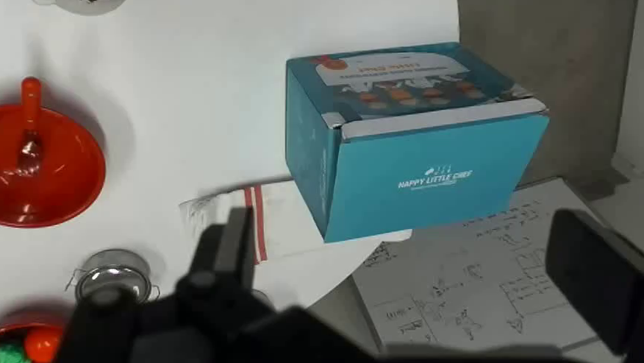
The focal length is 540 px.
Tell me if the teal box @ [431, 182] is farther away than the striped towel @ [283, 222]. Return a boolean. False
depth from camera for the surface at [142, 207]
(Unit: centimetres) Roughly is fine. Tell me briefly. The z-distance from the camera to the surface at [142, 207] is 71cm.
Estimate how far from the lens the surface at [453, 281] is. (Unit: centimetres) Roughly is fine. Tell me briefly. The distance from the camera to the surface at [453, 281] is 168cm.
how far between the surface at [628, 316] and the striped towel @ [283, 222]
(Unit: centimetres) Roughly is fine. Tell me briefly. The distance of the surface at [628, 316] from the striped towel @ [283, 222] is about 67cm.
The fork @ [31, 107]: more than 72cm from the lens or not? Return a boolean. False
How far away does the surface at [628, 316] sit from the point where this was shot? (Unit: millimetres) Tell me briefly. The distance from the camera to the surface at [628, 316] is 130mm.
